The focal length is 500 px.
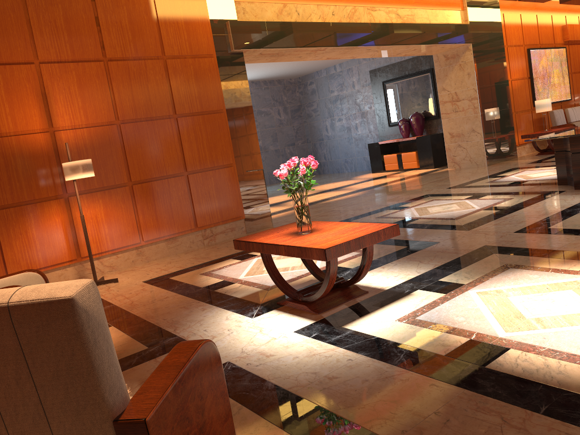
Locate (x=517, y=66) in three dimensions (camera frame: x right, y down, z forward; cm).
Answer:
(556, -320, 1226)

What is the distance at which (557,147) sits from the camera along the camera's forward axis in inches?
282

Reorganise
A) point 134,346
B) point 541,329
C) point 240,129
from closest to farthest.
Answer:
point 541,329
point 134,346
point 240,129

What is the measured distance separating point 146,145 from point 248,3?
9.27 feet

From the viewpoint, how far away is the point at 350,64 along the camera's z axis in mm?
15501

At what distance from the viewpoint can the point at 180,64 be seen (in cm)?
697

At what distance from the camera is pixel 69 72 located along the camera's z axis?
6.10 m

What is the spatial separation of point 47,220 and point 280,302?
11.3 feet

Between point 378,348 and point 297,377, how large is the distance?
0.51m

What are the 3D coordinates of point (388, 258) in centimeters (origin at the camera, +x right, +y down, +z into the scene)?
(95, 59, 480)

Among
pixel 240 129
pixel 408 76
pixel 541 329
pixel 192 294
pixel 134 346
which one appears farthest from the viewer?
pixel 408 76

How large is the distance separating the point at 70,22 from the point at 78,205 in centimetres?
229

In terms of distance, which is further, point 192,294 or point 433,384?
point 192,294

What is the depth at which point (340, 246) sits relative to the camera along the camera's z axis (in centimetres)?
329

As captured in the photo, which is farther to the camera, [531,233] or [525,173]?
[525,173]

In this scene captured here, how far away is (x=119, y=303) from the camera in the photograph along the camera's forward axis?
190 inches

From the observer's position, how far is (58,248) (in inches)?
236

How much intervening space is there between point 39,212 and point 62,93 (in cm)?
145

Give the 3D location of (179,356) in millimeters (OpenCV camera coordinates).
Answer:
(-368, 531, 1676)

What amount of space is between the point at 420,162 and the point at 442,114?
1.56 metres

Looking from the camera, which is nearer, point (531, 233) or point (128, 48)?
point (531, 233)

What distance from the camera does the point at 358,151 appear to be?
52.4ft

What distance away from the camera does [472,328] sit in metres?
2.92
